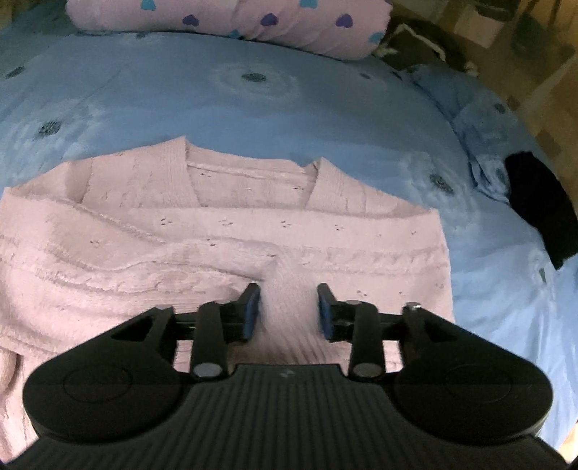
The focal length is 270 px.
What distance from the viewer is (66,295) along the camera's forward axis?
0.126m

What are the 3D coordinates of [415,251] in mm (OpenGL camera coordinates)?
(136, -27, -270)

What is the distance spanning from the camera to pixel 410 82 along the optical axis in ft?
2.391

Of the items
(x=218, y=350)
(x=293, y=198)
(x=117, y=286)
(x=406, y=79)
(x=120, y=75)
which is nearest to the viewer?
(x=218, y=350)

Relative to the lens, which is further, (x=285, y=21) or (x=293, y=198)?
(x=285, y=21)

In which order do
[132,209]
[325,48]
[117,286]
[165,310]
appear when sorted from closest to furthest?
[165,310] → [117,286] → [132,209] → [325,48]

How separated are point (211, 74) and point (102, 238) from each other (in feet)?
1.232

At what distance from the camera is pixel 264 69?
482 mm

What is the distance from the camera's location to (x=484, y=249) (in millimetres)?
327

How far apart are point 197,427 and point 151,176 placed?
0.791 ft

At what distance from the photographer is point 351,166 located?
13.46 inches

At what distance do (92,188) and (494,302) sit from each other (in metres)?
0.484

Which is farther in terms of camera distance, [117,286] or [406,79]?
[406,79]

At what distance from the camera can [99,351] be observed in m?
0.055

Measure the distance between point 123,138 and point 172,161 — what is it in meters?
0.091

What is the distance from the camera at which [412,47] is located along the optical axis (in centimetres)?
78.2

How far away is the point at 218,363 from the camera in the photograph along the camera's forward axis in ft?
0.204

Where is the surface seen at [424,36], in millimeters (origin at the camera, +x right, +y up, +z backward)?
(549, 773, -790)

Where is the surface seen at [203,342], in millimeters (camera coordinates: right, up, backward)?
(-25, -34, -72)

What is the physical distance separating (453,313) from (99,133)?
451 millimetres

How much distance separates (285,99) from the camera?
418 mm

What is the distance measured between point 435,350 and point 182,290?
14.1cm

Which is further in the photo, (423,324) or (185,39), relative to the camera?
(185,39)
